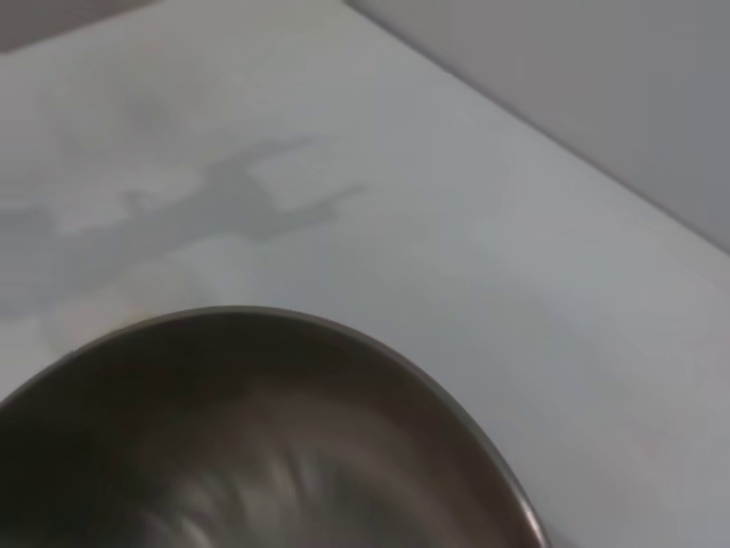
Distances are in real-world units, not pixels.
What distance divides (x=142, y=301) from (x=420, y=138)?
0.791 ft

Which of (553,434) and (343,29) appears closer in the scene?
(553,434)

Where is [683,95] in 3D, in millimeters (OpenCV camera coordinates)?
(196, -114, 440)

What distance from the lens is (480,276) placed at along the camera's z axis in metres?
0.435

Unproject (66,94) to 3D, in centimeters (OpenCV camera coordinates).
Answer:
(-25.5, -15.1, 58.2)

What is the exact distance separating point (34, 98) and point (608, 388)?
501mm

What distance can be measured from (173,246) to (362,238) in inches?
4.91

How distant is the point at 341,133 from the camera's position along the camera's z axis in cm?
53.9

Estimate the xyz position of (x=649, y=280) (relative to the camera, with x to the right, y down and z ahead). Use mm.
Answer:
(172, 3, 434)

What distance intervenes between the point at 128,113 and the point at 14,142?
0.286ft

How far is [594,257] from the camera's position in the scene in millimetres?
447

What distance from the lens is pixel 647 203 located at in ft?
1.602

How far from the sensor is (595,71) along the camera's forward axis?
0.484 metres

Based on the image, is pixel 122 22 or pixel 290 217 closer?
pixel 290 217

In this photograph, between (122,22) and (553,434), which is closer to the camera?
(553,434)

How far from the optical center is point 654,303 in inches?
16.57

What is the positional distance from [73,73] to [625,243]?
0.475m

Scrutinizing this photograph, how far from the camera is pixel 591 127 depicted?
511 mm

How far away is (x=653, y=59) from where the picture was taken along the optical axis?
0.445 meters

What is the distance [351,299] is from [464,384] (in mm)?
89

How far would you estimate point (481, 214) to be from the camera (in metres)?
0.474
